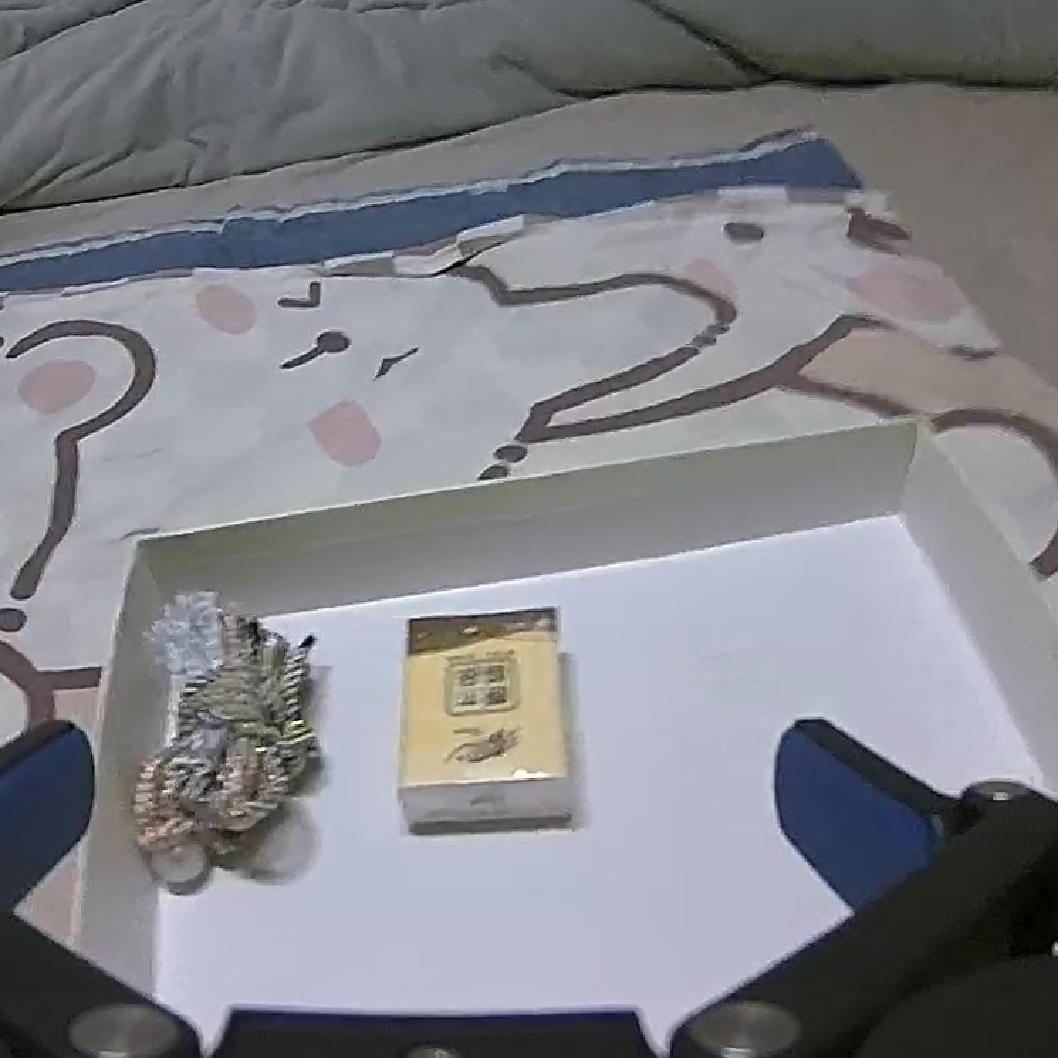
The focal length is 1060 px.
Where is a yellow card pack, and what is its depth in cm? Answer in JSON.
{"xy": [493, 719], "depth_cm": 33.5}
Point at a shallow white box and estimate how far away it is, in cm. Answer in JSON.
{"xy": [521, 509], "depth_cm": 40.0}
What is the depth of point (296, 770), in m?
0.344
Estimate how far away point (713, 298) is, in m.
0.545
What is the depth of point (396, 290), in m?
0.580
